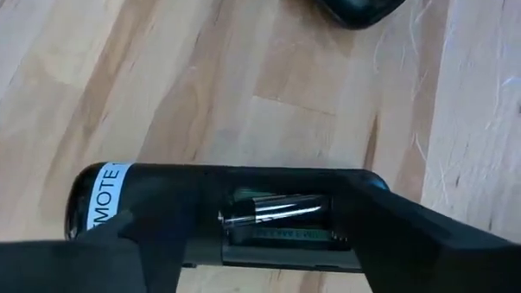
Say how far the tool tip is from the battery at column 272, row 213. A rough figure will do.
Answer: 1 cm
